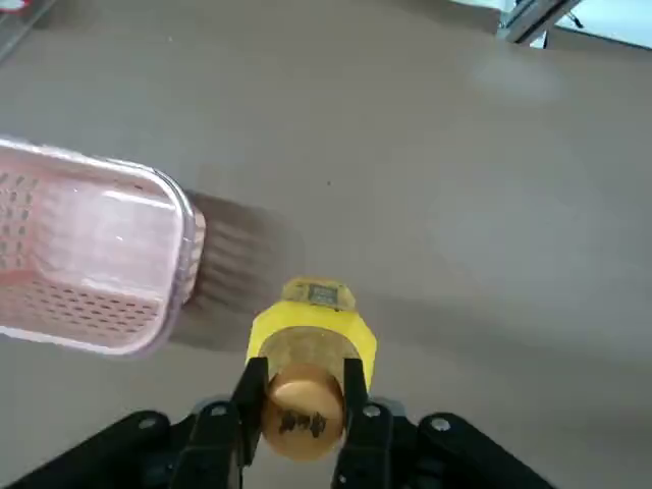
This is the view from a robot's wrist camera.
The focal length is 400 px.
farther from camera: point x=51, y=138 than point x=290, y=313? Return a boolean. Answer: true
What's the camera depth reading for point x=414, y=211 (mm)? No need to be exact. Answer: Somewhere near 582 mm.
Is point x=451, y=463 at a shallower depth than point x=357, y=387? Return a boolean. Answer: true
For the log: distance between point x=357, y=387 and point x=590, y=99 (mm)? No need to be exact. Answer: Roughly 658 mm in a straight line.
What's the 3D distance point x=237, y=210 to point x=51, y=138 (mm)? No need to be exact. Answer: 284 mm or so.
